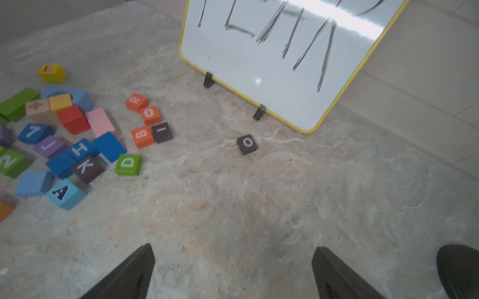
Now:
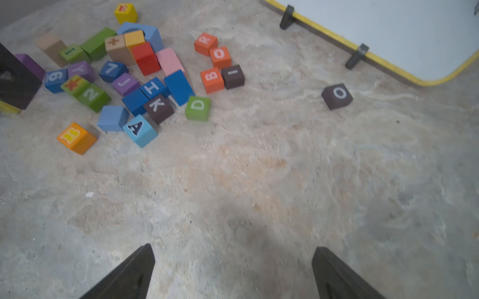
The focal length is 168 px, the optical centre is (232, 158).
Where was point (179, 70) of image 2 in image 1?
[109, 132]
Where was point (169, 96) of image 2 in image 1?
[99, 154]
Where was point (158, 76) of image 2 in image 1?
[87, 136]
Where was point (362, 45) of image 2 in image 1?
[261, 105]
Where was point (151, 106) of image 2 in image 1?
[79, 168]
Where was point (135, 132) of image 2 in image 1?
[60, 197]
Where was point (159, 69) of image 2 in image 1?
[89, 128]
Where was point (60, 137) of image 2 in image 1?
out of view
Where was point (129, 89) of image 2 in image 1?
[54, 152]
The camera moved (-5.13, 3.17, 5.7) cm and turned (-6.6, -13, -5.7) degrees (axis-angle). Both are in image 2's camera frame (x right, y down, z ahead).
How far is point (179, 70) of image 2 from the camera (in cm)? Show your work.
Match in image 1: (109, 132)
Lens distortion: small, but non-square pixels can throw off triangulation
Depth by eye ≈ 25.0 cm
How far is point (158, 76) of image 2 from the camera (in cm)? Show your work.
Match in image 1: (87, 136)
Lens distortion: small, but non-square pixels can throw off triangulation
Depth by eye ≈ 28.3 cm
